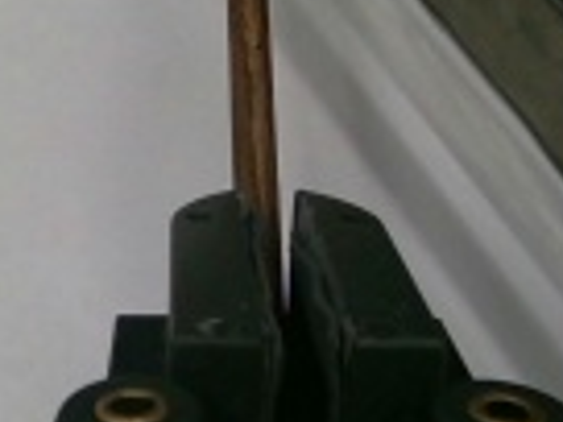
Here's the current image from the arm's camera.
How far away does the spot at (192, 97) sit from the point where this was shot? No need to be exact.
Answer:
Its depth is about 172 mm.
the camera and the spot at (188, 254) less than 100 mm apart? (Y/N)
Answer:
Y
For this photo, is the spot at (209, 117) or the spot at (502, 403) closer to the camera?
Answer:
That's the spot at (502, 403).
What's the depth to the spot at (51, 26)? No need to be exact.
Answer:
It's roughly 177 mm from the lens.
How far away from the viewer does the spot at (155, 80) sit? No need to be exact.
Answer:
Maybe 173 mm.
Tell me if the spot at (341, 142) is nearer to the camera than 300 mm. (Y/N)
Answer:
Y
